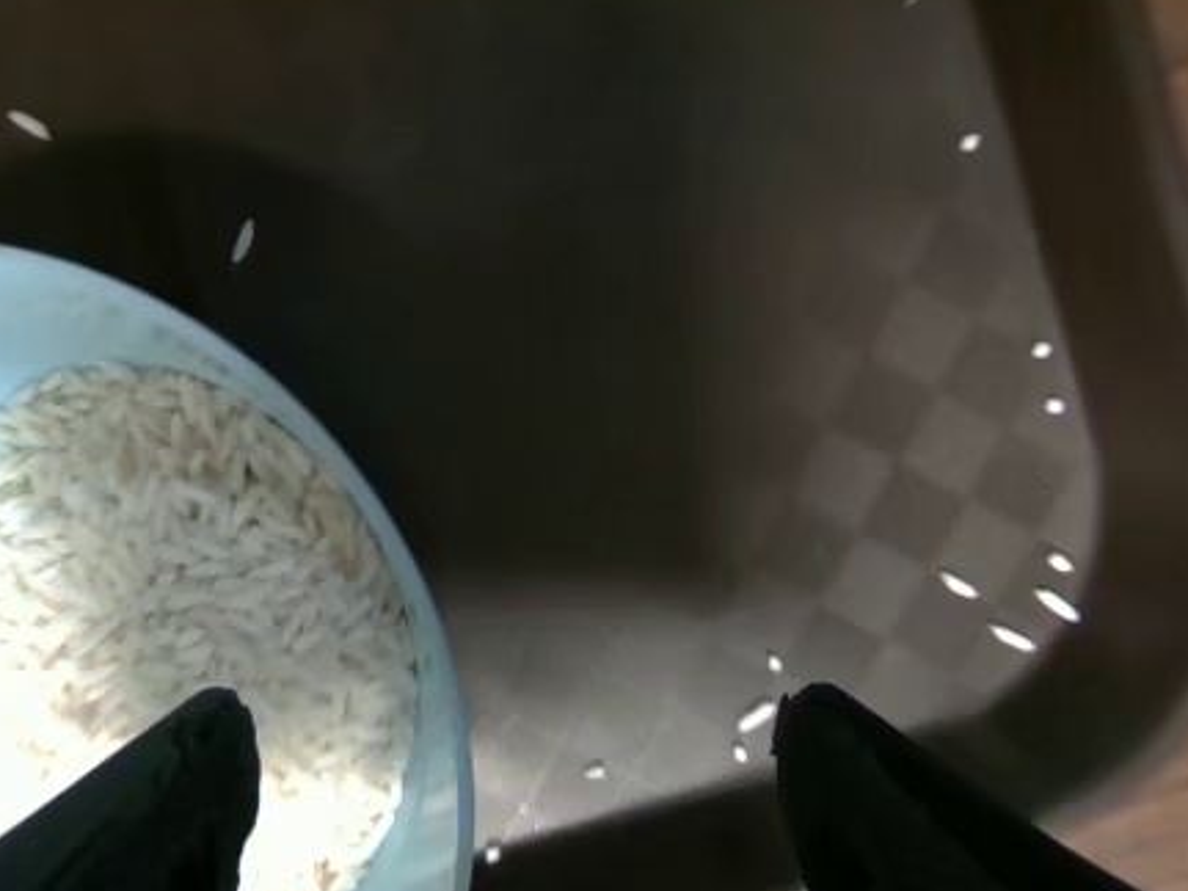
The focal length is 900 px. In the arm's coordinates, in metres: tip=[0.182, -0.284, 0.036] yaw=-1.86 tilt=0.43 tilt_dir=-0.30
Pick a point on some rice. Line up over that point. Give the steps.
Rice: pixel (150, 566)
Where the gripper would land: (500, 628)
Offset right in the image ≈ -0.049 m
Offset up in the image ≈ 0.011 m
Image right, in the arm's axes = (cos(yaw), sin(yaw)) = (cos(-1.86), sin(-1.86)) = (-0.285, -0.958)
Image up, in the arm's axes = (-sin(yaw), cos(yaw)) = (0.958, -0.285)
Move = offset right · image right + offset up · image up = -0.049 · (-0.285, -0.958) + 0.011 · (0.958, -0.285) = (0.025, 0.044) m
New position = tip + move = (0.182, -0.284) + (0.025, 0.044) = (0.207, -0.240) m
Distance to move = √(0.025² + 0.044²) = 0.051 m
Lined up to begin with (within 0.02 m)? 0.051 ≥ 0.02, so no
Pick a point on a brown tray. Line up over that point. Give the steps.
Brown tray: pixel (651, 293)
Where the gripper would land: (500, 628)
Offset right in the image ≈ 0.022 m
Offset up in the image ≈ 0.051 m
Image right, in the arm's axes = (cos(yaw), sin(yaw)) = (cos(-1.86), sin(-1.86)) = (-0.285, -0.958)
Image up, in the arm's axes = (-sin(yaw), cos(yaw)) = (0.958, -0.285)
Move = offset right · image right + offset up · image up = 0.022 · (-0.285, -0.958) + 0.051 · (0.958, -0.285) = (0.043, -0.036) m
New position = tip + move = (0.182, -0.284) + (0.043, -0.036) = (0.225, -0.320) m
Distance to move = √(0.043² + (-0.036)²) = 0.056 m
Lined up to begin with (within 0.02 m)? 0.056 ≥ 0.02, so no
